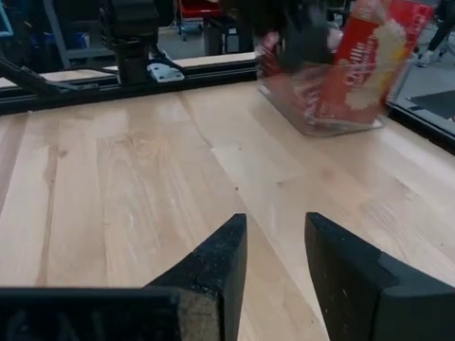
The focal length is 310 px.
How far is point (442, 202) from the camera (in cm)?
33.4
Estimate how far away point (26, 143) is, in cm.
40.9
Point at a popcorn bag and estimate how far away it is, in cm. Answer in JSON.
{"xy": [329, 98], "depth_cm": 39.7}
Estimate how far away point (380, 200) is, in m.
0.334
